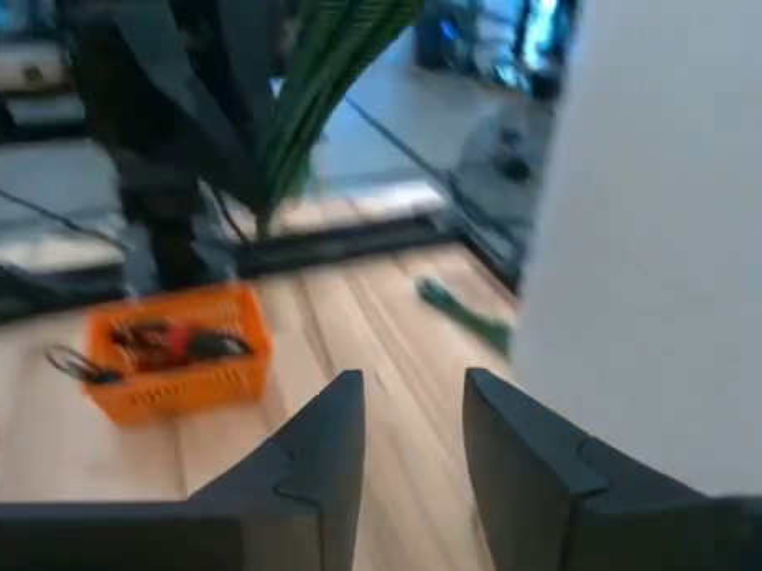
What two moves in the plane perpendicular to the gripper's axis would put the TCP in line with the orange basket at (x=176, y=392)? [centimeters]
left 16.9 cm, down 17.1 cm

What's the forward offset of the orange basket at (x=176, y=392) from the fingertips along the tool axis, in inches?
11.4 in

